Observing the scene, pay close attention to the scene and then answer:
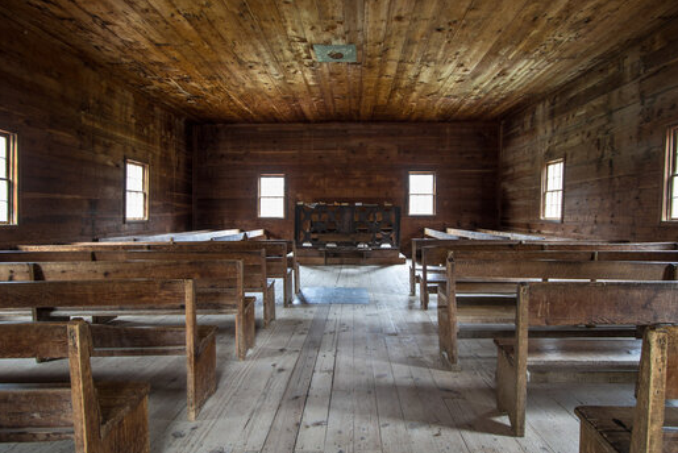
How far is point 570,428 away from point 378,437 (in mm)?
953

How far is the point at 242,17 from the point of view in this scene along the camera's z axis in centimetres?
446

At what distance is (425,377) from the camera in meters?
2.41

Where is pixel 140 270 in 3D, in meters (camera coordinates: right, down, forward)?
(-1.30, 0.29, 2.52)

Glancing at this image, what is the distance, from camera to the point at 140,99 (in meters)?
7.26

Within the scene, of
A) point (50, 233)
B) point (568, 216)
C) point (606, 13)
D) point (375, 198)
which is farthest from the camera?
point (375, 198)

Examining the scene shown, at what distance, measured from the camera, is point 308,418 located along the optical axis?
75.9 inches

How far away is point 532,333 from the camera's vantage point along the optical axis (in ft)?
7.66

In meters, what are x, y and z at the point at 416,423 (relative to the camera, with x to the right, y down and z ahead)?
(0.39, 0.99, 1.87)

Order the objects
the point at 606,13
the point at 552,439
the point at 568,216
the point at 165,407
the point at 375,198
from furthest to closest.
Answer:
the point at 375,198, the point at 568,216, the point at 606,13, the point at 165,407, the point at 552,439

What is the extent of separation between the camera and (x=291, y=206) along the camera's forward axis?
381 inches

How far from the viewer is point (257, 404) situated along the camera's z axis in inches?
81.5

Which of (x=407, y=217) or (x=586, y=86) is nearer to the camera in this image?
(x=586, y=86)

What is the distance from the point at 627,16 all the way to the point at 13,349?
5908 mm

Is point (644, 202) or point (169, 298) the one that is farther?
point (644, 202)

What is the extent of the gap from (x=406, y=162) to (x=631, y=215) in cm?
534

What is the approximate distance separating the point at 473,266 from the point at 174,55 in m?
5.29

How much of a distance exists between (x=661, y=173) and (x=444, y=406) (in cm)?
436

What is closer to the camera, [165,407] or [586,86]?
[165,407]

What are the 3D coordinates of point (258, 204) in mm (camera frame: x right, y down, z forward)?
(-2048, -555, 9746)

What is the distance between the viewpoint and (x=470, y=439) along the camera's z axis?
5.64 ft

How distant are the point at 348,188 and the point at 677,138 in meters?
6.49

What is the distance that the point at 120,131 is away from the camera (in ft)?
21.8
